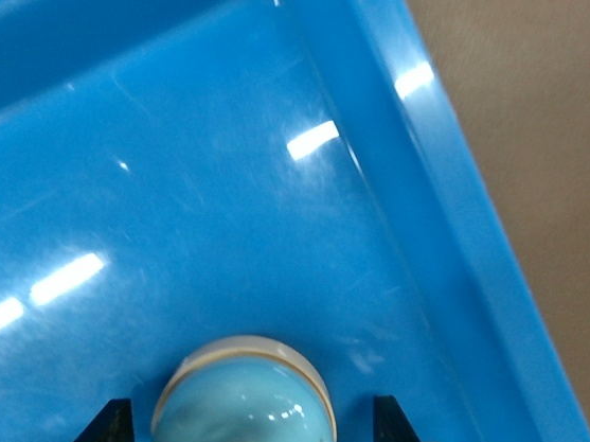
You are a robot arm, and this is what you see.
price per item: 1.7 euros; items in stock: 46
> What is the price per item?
The price per item is 1.7 euros.
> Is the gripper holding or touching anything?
The gripper doesn't seem to be holding anything, as its two dark tips are apart on either side of the round object.
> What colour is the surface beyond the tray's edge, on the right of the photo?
Brown
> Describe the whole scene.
A shiny blue tray with raised edges fills most of the view, with bright light reflections on it. A pale blue, rounded object with a light rim sits near the bottom, between two dark gripper tips. A plain brown surface shows on the right.
